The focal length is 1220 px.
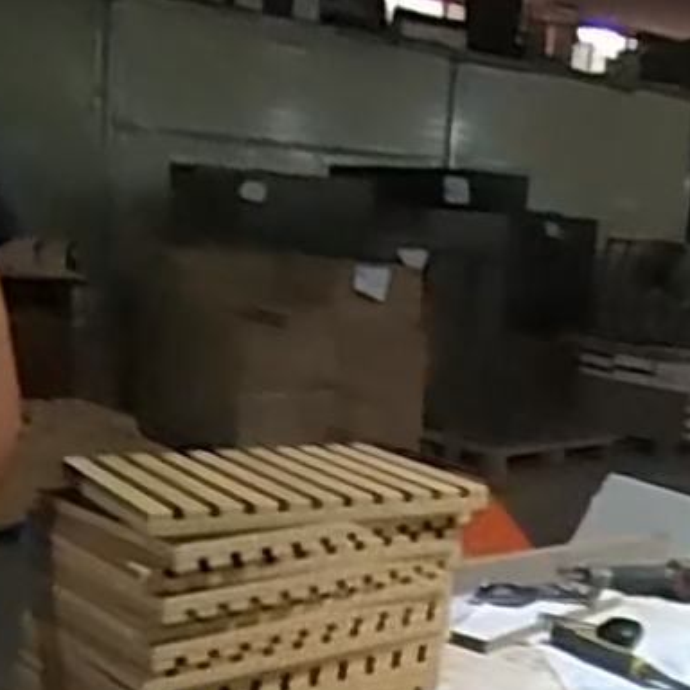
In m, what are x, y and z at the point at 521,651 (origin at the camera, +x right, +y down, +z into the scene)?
(0.200, 0.346, 1.341)

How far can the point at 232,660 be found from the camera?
1.023 m

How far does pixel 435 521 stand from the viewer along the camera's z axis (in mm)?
1126

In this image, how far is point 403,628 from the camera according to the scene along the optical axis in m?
1.137

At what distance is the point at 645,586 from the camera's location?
60.97 inches

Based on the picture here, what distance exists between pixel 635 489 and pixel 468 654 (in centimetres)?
155.6

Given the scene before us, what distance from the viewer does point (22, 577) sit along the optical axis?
45.46 inches

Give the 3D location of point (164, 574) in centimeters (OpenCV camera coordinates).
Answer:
(-14.2, 18.2, 96.4)

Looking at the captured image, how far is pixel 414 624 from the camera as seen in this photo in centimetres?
114.3

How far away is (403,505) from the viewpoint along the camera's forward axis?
1101 millimetres

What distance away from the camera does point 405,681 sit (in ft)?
3.751

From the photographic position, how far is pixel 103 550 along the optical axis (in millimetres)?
1006

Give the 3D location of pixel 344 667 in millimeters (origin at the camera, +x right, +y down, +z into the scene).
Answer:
(-1, 298, 1106)
